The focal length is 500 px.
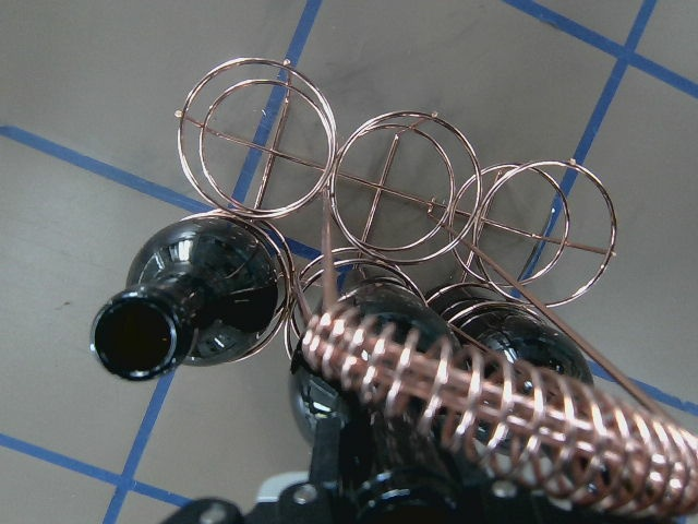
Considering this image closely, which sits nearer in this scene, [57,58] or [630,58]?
[57,58]

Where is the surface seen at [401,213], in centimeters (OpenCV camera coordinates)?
(3.7, -3.6, 40.2)

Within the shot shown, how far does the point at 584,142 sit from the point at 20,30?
43.4cm

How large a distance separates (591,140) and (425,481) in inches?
14.62

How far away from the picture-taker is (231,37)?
37.2 centimetres

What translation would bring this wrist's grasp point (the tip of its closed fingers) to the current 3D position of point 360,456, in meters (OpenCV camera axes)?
(-0.010, -0.012, -0.038)

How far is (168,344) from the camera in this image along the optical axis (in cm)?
14.8

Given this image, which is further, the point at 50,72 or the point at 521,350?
the point at 50,72

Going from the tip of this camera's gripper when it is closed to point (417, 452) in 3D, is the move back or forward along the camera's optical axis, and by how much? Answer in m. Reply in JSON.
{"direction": "back", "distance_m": 0.044}

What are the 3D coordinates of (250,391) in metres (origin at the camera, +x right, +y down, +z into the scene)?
(-0.087, 0.110, 0.416)

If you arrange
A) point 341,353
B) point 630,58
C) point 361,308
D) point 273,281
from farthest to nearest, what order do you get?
point 630,58 > point 273,281 > point 361,308 > point 341,353

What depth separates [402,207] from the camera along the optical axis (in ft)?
1.31

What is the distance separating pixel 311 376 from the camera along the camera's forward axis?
17.6 cm

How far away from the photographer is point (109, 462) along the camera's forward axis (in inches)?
16.45

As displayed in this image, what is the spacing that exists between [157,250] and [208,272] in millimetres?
43

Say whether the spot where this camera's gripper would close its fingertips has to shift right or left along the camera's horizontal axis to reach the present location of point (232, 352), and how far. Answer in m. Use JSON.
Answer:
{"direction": "left", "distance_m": 0.069}

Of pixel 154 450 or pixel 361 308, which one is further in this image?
pixel 154 450

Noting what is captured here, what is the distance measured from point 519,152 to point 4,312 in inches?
16.71

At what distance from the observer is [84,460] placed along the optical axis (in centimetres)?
41.6

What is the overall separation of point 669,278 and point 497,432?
1.311 feet

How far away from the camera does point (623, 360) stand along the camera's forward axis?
0.43 meters

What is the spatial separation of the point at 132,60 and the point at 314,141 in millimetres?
145

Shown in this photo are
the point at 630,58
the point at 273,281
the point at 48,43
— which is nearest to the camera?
the point at 273,281

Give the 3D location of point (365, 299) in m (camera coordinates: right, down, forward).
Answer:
(0.004, 0.016, 0.201)

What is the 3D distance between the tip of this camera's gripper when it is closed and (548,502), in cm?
5.7

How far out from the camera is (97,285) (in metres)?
0.40

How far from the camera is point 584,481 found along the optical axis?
0.10 m
